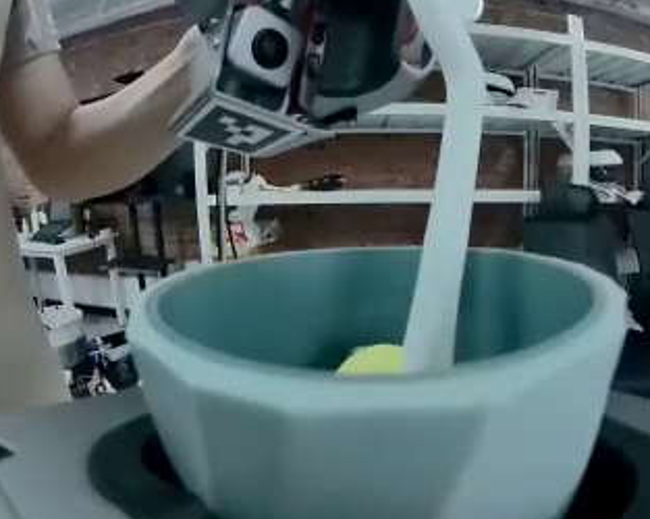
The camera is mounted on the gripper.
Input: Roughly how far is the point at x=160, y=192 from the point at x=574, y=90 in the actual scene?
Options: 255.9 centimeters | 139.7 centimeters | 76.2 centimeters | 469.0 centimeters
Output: 255.9 centimeters
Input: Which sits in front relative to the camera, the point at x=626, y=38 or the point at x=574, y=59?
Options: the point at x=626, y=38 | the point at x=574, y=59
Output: the point at x=574, y=59
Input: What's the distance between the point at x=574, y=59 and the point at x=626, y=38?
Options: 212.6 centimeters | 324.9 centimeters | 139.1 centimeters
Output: 139.1 centimeters
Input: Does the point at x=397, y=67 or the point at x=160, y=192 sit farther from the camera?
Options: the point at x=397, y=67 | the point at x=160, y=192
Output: the point at x=160, y=192
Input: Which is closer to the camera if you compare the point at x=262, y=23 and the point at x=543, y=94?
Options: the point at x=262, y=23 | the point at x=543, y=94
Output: the point at x=262, y=23
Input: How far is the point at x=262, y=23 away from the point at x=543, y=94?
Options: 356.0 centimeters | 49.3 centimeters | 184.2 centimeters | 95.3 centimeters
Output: 184.2 centimeters
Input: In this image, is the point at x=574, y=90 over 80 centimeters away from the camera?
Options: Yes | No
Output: Yes
